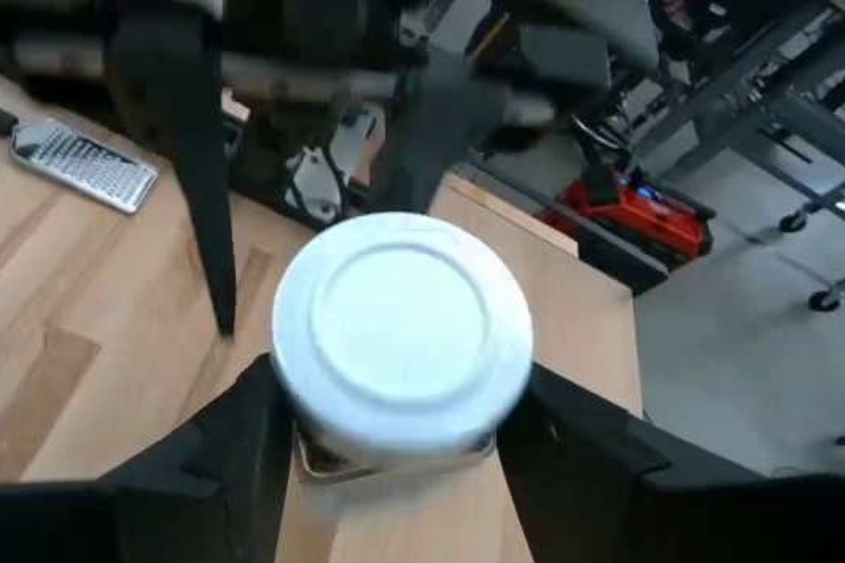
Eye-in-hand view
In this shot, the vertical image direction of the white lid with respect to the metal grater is down.
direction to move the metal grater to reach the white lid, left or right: right
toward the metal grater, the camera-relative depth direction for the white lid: farther
